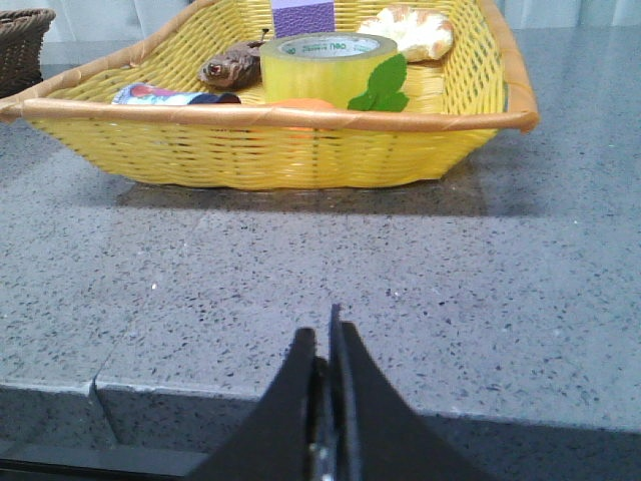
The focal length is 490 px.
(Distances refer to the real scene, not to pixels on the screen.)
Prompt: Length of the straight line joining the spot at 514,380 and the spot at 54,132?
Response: The direct distance between the spot at 514,380 and the spot at 54,132 works out to 26.6 centimeters.

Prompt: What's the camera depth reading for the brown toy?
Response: The camera sees the brown toy at a depth of 45.1 centimeters.

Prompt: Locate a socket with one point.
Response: This photo doesn't show any socket.

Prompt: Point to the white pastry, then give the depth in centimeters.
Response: 411,31, 47.2 centimeters

